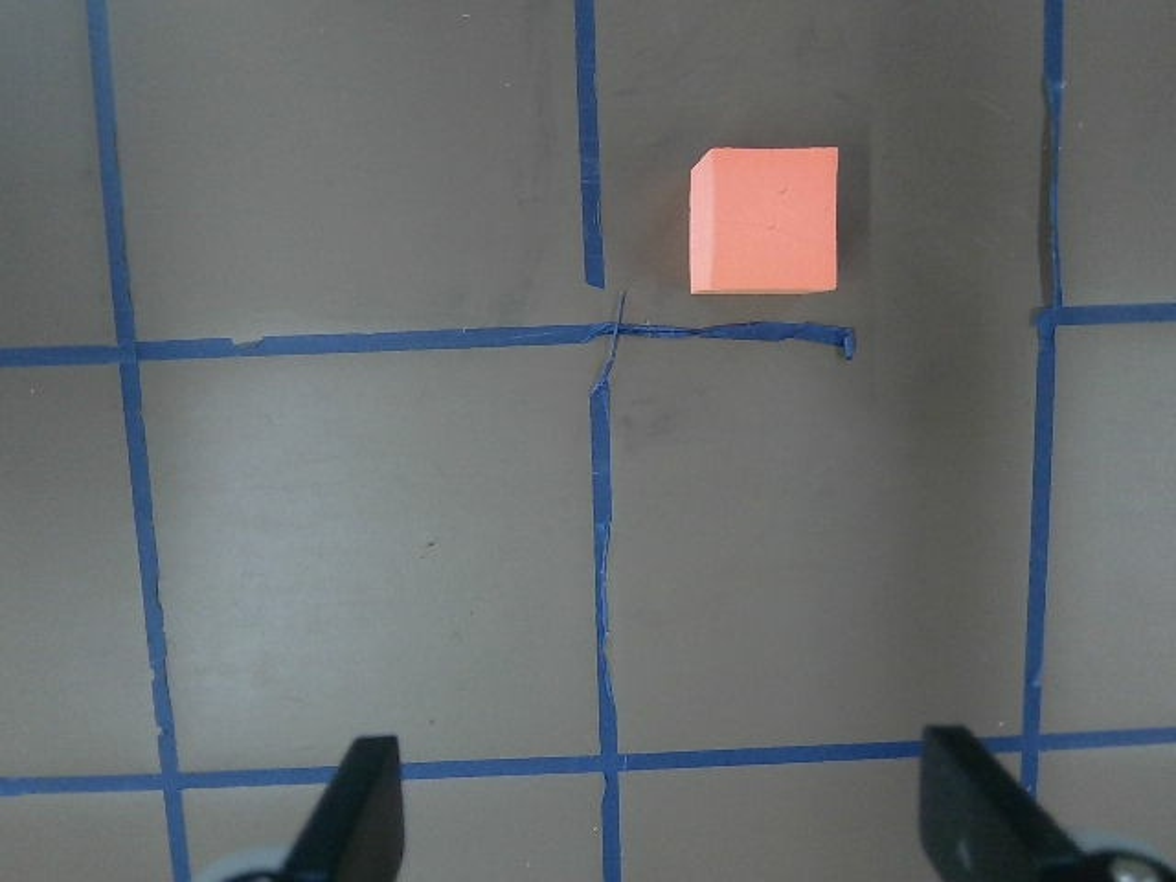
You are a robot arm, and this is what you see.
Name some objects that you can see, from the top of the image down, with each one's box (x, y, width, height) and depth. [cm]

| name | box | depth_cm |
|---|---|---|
| blue tape | [575, 0, 31, 288] | 43.1 |
| blue tape | [1044, 0, 22, 307] | 43.2 |
| blue tape | [86, 0, 105, 882] | 44.1 |
| blue tape | [1042, 303, 134, 22] | 45.1 |
| blue tape | [590, 316, 33, 566] | 45.3 |
| blue tape | [1022, 322, 35, 470] | 45.5 |
| blue tape | [138, 322, 718, 38] | 44.9 |
| blue tape | [0, 345, 125, 23] | 44.5 |
| blue tape | [1040, 728, 136, 24] | 48.6 |
| blue tape | [623, 737, 399, 35] | 48.5 |
| blue tape | [404, 755, 199, 24] | 48.3 |
| blue tape | [178, 766, 158, 24] | 48.1 |
| blue tape | [0, 775, 162, 22] | 47.9 |

